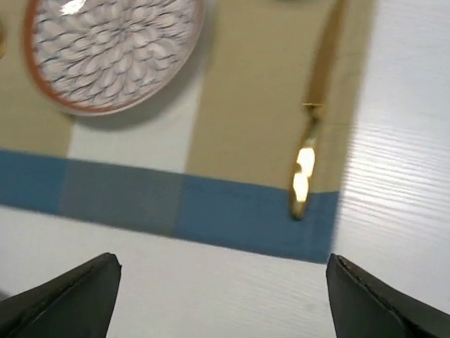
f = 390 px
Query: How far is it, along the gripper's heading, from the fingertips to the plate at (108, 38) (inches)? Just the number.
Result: 13.1
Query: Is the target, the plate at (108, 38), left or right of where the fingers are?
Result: left
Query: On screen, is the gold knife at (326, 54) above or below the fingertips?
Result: above
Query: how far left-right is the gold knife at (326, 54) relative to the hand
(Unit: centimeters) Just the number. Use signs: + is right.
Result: 8.5
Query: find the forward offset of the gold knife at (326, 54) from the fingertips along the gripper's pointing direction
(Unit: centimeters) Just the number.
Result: 26.3
